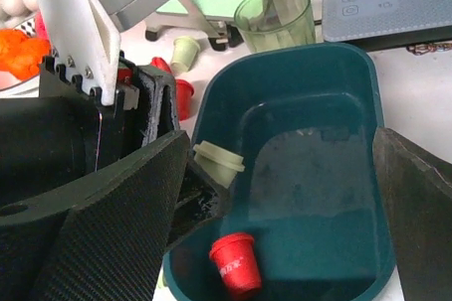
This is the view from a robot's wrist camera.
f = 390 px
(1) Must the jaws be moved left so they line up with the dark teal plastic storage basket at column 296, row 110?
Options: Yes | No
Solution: No
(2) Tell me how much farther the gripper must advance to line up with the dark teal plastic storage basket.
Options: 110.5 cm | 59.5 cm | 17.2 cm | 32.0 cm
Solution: 17.2 cm
